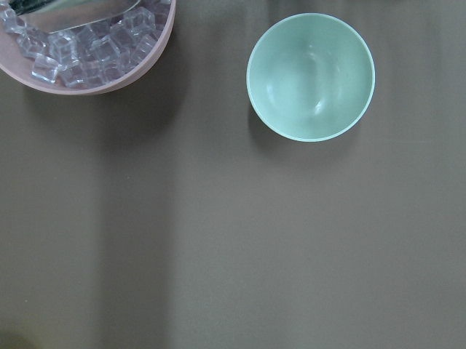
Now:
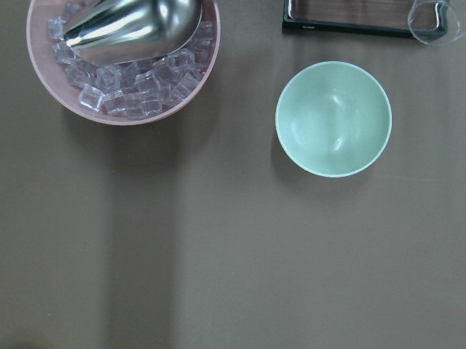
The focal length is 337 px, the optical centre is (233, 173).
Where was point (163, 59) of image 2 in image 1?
[120, 21]
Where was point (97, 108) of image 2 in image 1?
[53, 80]
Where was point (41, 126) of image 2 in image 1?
[3, 106]
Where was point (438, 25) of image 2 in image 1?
out of view
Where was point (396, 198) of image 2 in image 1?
[385, 162]
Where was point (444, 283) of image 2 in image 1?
[440, 251]
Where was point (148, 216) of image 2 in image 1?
[121, 194]
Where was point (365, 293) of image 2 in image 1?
[355, 264]
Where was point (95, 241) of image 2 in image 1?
[68, 223]
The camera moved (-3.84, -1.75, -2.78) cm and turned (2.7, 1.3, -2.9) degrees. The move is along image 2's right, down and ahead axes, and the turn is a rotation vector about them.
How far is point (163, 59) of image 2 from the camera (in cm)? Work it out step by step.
Same point in image 1: (120, 21)
Lens distortion: small
Corrected for the turn = (120, 21) rotated by (-2.7, -1.3, 2.9) degrees = (121, 33)
Parallax in x = 121 - 163 = -42 px
Pixels from centre = 121 - 233 = -112 px
Depth = (focal length * move right - pixels from centre * move ahead) / parallax = (337 * (-3.84) - (-112) * (-2.78)) / (-42) = (-1294.08 - 311.36) / (-42) = -1605.44 / (-42) = 38.2 cm
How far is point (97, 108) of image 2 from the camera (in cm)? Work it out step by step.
Same point in image 1: (53, 80)
Lens distortion: small
Corrected for the turn = (53, 80) rotated by (-2.7, -1.3, 2.9) degrees = (50, 87)
Parallax in x = 50 - 97 = -47 px
Pixels from centre = 50 - 233 = -183 px
Depth = (focal length * move right - pixels from centre * move ahead) / parallax = (337 * (-3.84) - (-183) * (-2.78)) / (-47) = (-1294.08 - 508.74) / (-47) = -1802.82 / (-47) = 38.4 cm
